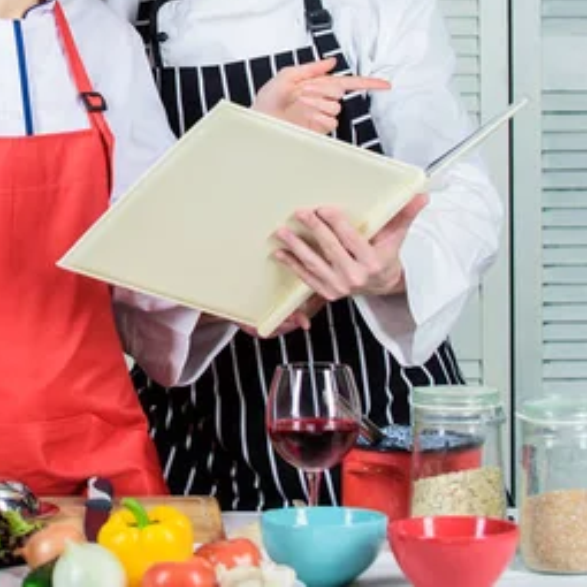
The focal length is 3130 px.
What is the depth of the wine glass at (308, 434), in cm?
345.4
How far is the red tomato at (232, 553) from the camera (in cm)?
326.5
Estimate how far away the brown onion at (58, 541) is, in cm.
334.7
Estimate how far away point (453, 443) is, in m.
3.496
